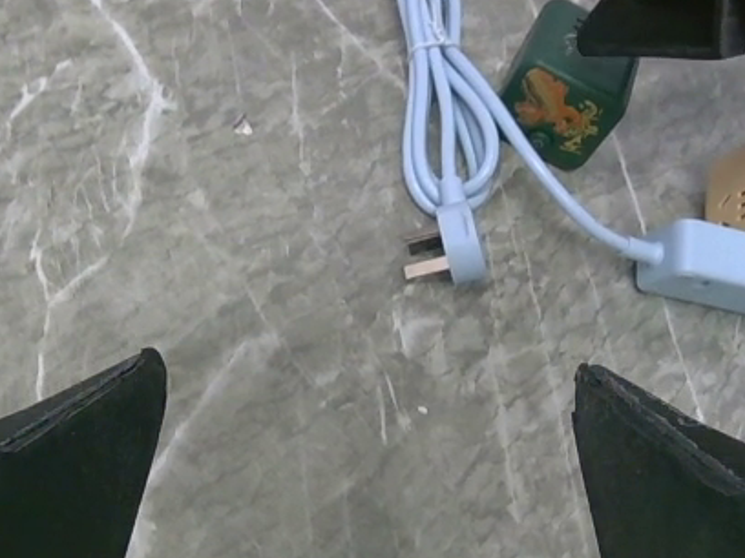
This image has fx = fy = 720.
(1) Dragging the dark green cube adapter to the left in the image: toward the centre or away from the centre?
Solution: Toward the centre
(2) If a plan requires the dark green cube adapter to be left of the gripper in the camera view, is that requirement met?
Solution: No
